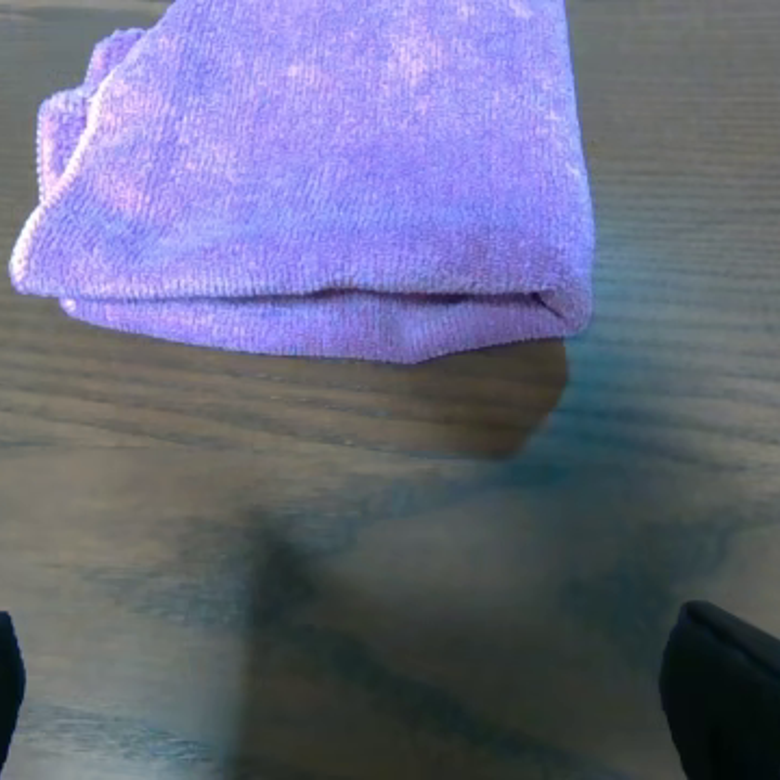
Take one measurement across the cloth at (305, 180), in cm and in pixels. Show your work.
Actual size ≈ 15.1 cm
Endpoints: (40, 180), (586, 180)
Apparent size = 586 − 40 = 546 px
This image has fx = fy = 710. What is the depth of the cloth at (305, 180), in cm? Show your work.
Distance = focal length × actual size / apparent size = 710 × 15.1 / 546 = 19.6 cm
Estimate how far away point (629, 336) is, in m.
0.194
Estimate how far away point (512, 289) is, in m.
0.167
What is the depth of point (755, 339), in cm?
19.0
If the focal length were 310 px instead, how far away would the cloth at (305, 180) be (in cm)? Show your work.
Distance = focal length × actual size / apparent size = 310 × 15.1 / 546 = 8.6 cm
